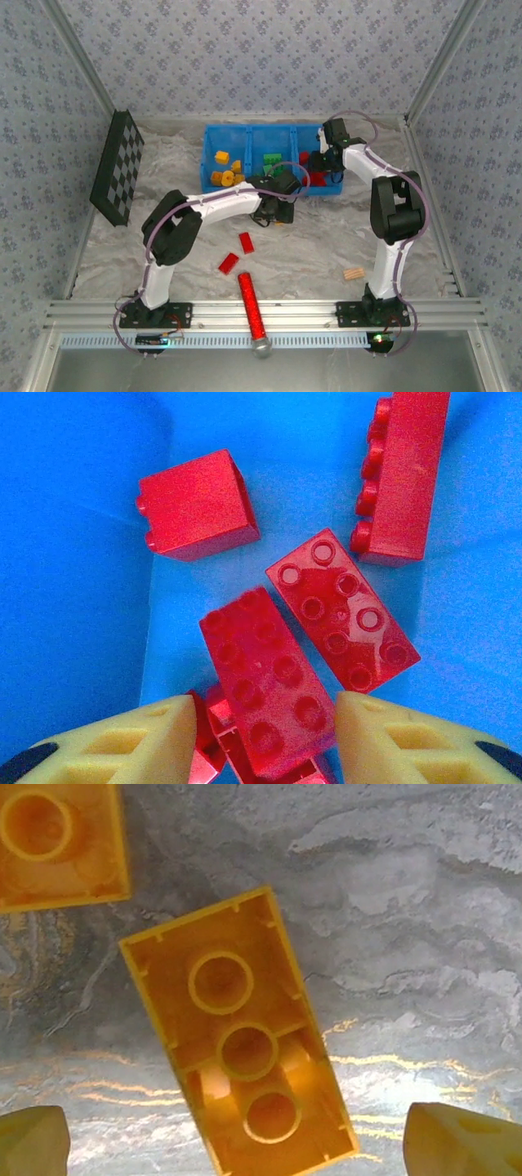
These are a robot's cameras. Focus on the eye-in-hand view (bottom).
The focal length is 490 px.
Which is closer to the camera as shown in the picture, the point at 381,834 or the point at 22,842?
the point at 22,842

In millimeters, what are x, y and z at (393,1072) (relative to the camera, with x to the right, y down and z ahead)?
(36, 25, 137)

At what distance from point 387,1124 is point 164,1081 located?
64mm

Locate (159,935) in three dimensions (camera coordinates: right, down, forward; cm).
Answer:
(-2.0, -0.9, 9.3)

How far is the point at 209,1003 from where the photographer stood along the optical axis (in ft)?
0.329

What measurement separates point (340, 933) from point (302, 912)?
12 millimetres

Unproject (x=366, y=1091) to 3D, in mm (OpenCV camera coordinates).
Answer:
(29, 30, 136)

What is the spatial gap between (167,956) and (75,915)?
0.029 meters

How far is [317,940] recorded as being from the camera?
124mm

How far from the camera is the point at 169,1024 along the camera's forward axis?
10.2 cm

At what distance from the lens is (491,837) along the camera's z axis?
0.413 feet

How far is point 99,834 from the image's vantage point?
102 mm

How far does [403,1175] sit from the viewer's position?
0.145m

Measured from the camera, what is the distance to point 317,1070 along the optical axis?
11.0cm

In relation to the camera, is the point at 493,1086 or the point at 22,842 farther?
the point at 493,1086

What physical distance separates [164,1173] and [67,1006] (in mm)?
52

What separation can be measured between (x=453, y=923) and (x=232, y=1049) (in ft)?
0.222

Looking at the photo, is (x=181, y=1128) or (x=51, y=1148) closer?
(x=51, y=1148)

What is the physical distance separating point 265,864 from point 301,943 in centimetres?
2.2

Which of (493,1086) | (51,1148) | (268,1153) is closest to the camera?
(51,1148)

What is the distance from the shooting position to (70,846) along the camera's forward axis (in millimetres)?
91

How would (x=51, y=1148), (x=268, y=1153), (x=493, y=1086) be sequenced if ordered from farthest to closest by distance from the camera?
(x=493, y=1086) > (x=268, y=1153) > (x=51, y=1148)

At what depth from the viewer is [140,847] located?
110 millimetres
